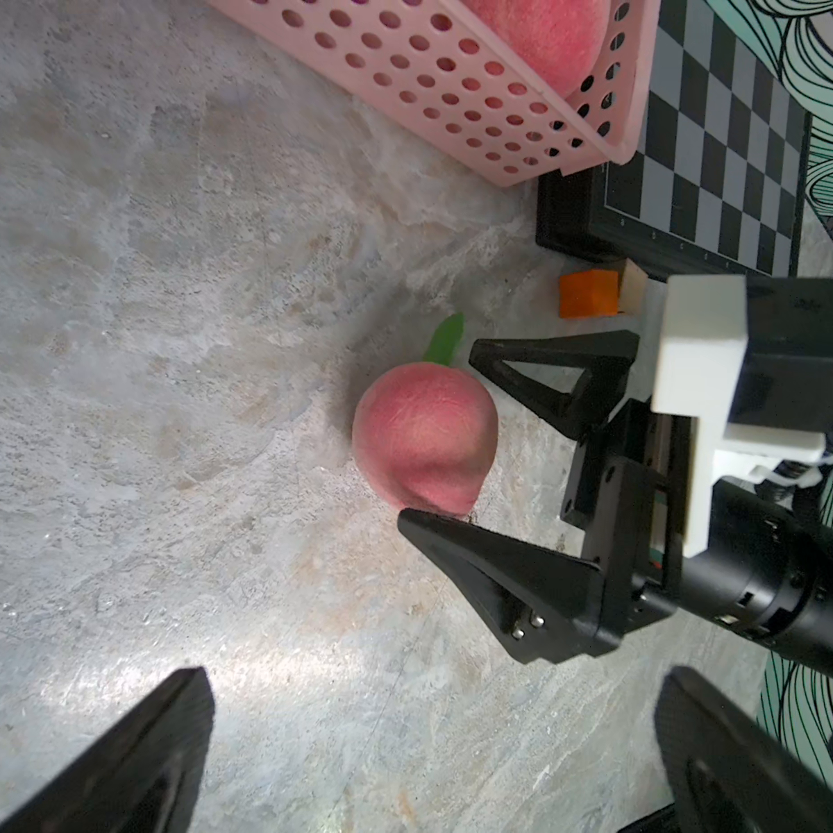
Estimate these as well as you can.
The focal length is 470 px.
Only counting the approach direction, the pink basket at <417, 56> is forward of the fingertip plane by 0.194 m.
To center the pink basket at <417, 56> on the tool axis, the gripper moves 0.005 m to the left and 0.132 m up.
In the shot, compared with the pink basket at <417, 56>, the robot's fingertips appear lower.
